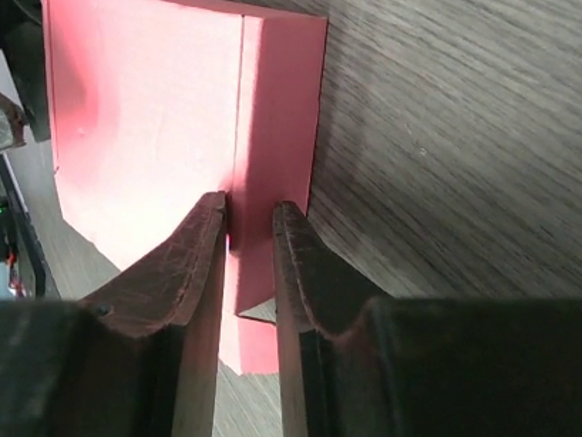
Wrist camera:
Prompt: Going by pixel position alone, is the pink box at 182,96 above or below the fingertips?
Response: above

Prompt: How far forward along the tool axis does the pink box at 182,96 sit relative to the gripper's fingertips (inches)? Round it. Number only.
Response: 1

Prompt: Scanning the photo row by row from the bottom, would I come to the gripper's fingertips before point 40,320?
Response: no

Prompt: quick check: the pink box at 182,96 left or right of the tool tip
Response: left

